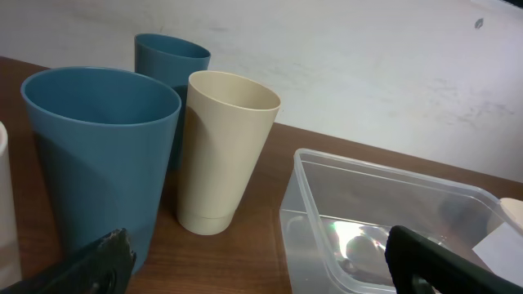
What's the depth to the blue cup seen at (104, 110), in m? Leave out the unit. 0.212
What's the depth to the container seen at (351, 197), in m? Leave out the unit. 0.374
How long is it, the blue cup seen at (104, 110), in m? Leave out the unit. 0.143
